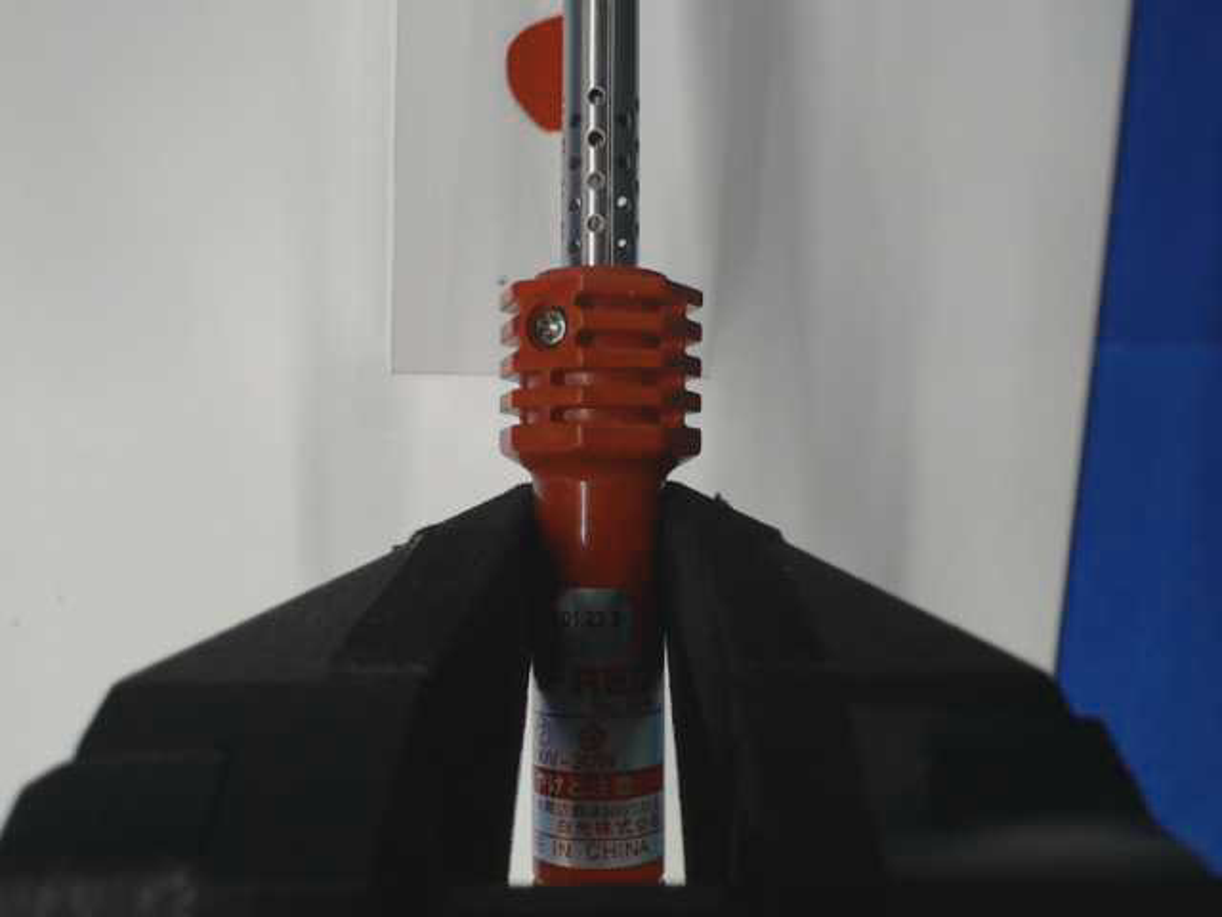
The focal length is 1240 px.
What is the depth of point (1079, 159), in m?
0.241
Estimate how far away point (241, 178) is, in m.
0.209
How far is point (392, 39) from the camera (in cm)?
20.8
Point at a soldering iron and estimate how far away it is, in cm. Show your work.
Location: (596, 497)
Edges: (502, 441), (698, 445)
Apparent size = √((698 − 502)² + (445 − 441)²) = 196 px
Real size ≈ 2.4 cm
Depth = focal length × real size ÷ apparent size = 1240 × 2.4 ÷ 196 = 15.2 cm
